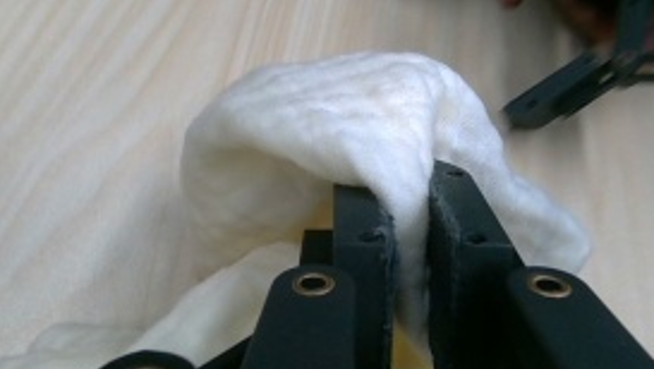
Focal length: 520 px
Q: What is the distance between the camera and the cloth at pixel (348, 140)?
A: 3.7 inches.
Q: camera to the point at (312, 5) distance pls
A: 9.3 inches.
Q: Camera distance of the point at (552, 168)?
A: 8.4 inches.
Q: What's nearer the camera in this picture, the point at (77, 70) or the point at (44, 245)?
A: The point at (44, 245).
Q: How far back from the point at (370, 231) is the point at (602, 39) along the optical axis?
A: 6.5 inches.
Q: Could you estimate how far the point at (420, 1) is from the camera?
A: 10.0 inches.
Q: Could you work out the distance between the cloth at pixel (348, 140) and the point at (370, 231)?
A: 0.8 inches.
